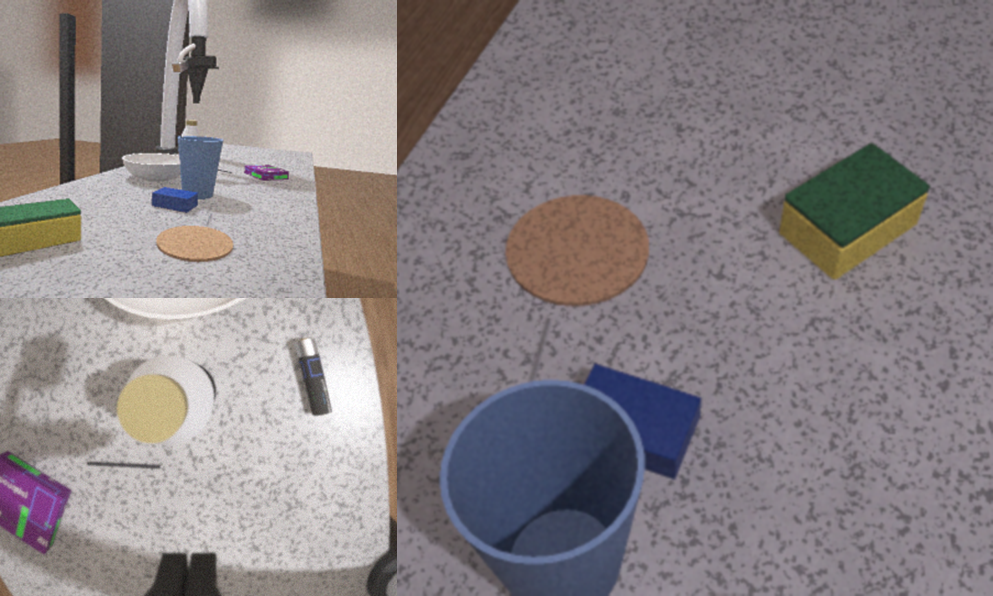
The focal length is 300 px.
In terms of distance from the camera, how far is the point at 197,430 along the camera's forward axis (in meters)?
0.17

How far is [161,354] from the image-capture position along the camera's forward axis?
25.6 centimetres

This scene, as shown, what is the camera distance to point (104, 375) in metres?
0.26

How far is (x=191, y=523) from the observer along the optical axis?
291 mm

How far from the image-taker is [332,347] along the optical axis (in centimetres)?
24.2

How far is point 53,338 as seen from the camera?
25.7 centimetres

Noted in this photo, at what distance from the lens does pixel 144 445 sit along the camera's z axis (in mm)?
276

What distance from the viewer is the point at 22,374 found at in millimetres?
267

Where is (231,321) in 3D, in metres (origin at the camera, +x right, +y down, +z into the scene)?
(0.026, -0.108, 0.245)

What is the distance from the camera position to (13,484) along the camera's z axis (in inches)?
10.69
